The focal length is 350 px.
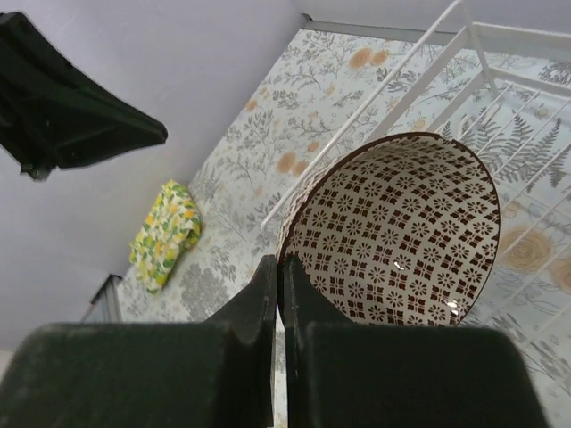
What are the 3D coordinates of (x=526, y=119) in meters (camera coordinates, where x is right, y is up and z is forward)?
(0.237, 0.097, 0.341)

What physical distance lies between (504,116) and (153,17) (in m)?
0.60

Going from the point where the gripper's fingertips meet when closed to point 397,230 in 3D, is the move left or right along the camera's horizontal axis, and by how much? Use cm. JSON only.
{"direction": "right", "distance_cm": 6.4}

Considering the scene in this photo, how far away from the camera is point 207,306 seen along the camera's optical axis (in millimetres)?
555

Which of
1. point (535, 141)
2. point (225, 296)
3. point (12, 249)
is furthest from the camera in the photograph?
point (12, 249)

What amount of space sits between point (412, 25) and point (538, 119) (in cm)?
26.8

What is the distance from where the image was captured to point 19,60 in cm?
22.5

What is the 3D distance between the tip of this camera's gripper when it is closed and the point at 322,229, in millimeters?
40

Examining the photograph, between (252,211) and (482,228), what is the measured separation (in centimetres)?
42.3

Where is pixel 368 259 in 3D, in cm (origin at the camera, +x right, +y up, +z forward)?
(4.7, -2.3, 19.7)

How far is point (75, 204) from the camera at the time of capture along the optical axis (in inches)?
28.47

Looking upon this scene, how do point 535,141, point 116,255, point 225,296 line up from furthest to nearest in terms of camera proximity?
point 116,255 > point 225,296 > point 535,141

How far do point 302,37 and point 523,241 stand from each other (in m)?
0.58

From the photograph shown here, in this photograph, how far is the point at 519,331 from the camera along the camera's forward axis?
276mm

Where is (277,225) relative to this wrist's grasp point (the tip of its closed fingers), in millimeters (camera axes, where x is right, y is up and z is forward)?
(-12, 8, 373)

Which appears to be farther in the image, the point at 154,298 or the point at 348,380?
the point at 154,298

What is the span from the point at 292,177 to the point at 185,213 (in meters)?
0.24

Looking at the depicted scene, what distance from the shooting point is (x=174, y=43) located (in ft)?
2.19

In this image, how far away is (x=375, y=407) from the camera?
1.16 inches

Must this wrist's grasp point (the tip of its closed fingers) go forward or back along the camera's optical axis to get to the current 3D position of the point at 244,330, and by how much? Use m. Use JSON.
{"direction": "back", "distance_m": 0.078}

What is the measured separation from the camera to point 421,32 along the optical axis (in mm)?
496

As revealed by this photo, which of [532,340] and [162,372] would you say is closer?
[162,372]

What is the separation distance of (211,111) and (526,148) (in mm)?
607

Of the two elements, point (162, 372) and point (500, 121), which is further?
point (500, 121)

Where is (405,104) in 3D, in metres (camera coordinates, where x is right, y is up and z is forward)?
(0.108, 0.103, 0.316)

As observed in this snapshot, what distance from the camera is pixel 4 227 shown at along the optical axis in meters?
0.68

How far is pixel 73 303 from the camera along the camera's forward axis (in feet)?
2.73
